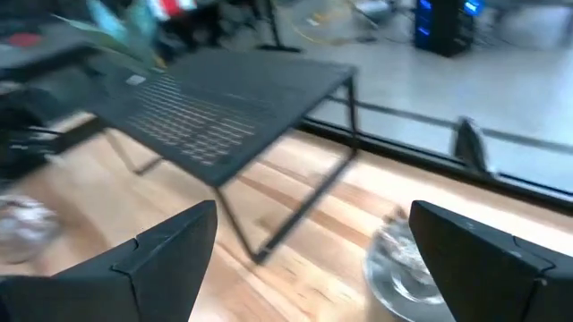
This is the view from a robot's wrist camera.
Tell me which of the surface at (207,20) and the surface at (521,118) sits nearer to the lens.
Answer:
the surface at (521,118)
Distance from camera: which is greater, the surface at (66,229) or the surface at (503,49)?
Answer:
the surface at (503,49)
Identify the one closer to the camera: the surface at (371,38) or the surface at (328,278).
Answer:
the surface at (328,278)
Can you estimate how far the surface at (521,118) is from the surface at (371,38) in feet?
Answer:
around 5.9 ft
